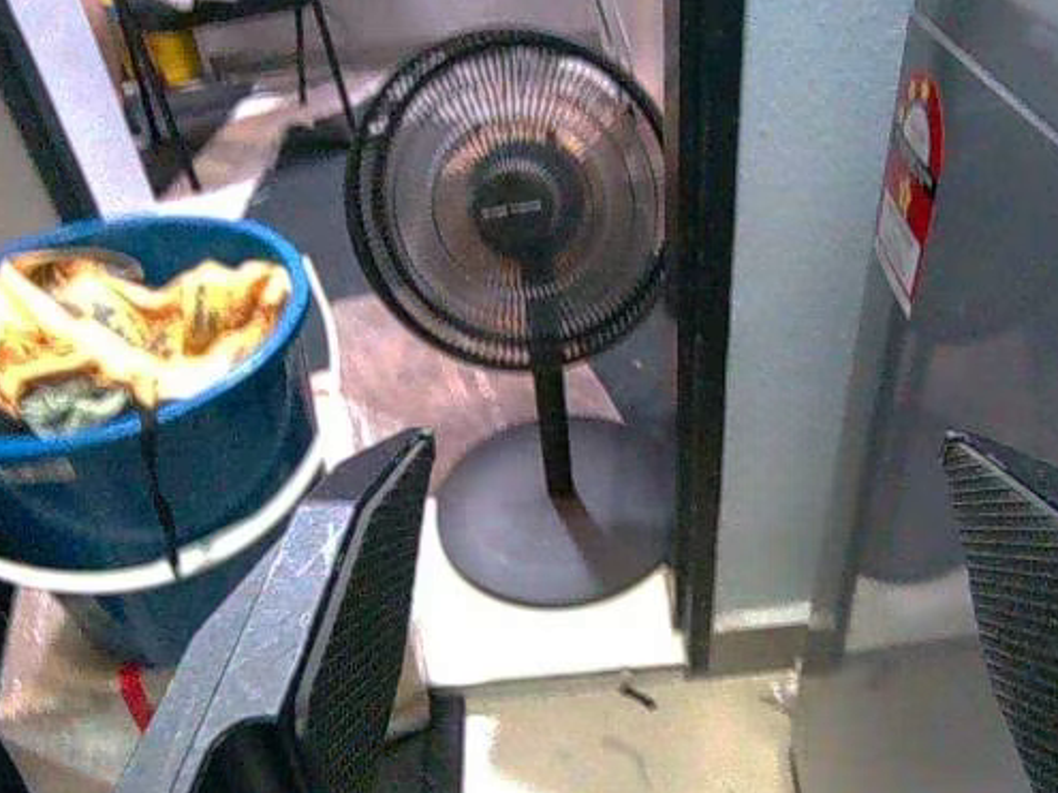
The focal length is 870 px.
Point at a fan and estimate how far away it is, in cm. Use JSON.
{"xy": [505, 174], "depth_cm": 80.3}
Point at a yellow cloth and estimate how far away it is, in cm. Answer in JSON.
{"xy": [58, 321], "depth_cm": 65.2}
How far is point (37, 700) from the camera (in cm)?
66.5
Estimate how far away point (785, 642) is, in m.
0.901
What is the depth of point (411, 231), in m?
0.822
